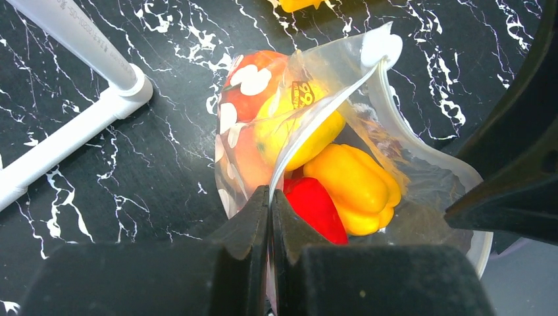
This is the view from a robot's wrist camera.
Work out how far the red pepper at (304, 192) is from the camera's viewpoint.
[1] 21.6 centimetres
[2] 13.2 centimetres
[1]

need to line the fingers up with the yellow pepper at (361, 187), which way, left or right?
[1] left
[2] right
[2]

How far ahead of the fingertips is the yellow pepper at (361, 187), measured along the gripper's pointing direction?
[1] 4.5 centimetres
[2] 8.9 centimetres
[1]

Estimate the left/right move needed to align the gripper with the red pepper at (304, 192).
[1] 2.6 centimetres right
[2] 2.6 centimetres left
[1]

